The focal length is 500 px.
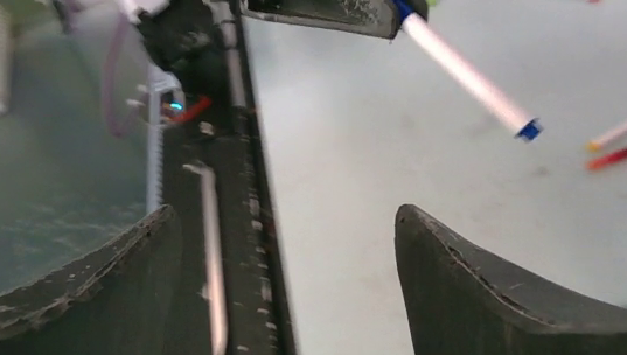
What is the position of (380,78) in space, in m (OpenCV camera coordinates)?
(0.080, -0.120, 0.610)

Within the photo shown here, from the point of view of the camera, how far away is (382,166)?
54.5 cm

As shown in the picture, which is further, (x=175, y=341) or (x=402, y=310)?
(x=175, y=341)

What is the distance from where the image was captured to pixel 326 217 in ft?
1.746

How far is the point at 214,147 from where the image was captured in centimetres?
62.0

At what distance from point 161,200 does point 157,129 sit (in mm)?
117

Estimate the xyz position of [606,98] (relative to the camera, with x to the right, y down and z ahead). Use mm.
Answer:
(294, -80, 512)

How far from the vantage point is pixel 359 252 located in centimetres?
50.1

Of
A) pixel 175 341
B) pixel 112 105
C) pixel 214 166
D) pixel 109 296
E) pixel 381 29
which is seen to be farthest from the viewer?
pixel 112 105

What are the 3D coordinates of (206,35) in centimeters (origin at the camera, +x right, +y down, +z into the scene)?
(-12.7, -16.6, 57.8)

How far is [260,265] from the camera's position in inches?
20.52

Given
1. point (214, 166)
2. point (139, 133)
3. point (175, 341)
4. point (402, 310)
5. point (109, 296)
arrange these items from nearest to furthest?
point (109, 296), point (402, 310), point (175, 341), point (214, 166), point (139, 133)

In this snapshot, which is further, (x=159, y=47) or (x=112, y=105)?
(x=112, y=105)

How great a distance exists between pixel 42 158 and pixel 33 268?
0.593 feet

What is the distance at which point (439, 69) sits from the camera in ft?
1.943

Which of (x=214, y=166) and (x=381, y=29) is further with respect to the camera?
(x=214, y=166)

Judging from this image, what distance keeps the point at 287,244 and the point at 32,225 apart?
0.359m

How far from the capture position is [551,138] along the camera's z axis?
0.507 m

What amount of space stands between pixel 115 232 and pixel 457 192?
15.48 inches

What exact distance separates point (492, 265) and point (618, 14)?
58.7cm

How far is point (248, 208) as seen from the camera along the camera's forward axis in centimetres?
56.3

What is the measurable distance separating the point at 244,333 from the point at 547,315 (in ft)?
1.470

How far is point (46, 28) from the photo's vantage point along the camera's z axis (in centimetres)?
89.6
